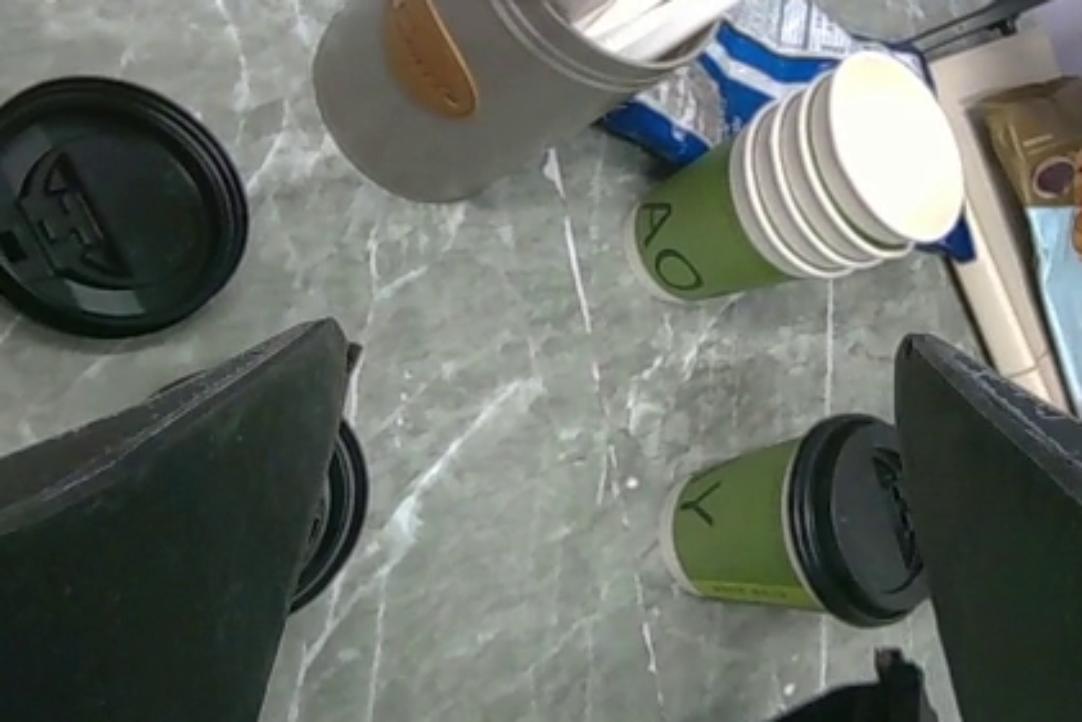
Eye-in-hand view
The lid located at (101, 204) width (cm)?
9.2
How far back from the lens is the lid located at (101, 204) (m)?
0.355
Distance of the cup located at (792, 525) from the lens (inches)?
16.1
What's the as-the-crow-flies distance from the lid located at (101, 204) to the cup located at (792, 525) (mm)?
290
